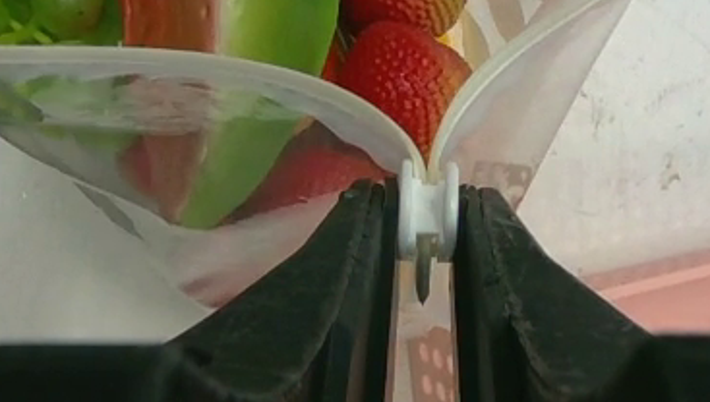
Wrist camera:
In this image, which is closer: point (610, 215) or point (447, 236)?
Point (447, 236).

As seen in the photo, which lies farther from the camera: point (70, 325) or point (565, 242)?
Point (565, 242).

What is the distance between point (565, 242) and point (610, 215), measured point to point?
3.3 cm.

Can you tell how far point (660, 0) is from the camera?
47.2 cm.

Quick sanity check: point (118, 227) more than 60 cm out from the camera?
Nope.

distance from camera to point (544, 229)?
44.3 cm.

